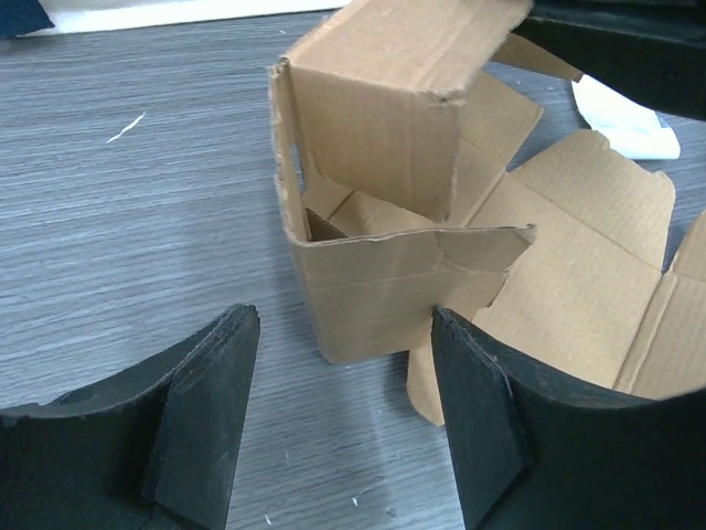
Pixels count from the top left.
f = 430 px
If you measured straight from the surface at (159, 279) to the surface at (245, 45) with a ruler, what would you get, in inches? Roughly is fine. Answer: 6
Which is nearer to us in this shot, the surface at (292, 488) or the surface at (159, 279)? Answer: surface at (292, 488)
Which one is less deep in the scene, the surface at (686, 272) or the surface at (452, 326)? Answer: surface at (452, 326)
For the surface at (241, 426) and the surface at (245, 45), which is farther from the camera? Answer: surface at (245, 45)
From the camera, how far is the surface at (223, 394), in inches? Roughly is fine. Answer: 4
